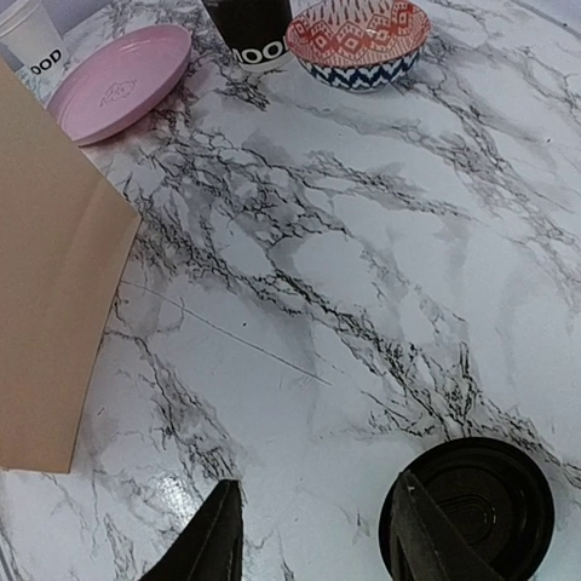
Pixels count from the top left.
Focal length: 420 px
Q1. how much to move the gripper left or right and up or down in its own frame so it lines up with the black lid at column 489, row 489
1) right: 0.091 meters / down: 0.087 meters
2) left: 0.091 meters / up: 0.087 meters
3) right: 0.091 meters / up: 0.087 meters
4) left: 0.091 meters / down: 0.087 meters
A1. 1

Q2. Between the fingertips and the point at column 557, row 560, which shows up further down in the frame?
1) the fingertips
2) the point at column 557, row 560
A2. 2

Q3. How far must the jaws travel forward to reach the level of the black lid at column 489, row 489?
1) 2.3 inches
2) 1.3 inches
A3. 1

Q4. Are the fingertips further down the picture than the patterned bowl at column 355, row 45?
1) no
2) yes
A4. 2

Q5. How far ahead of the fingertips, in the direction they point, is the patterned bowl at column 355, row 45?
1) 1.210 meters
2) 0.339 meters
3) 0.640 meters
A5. 2

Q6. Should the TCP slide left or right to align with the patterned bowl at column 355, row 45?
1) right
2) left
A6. 1

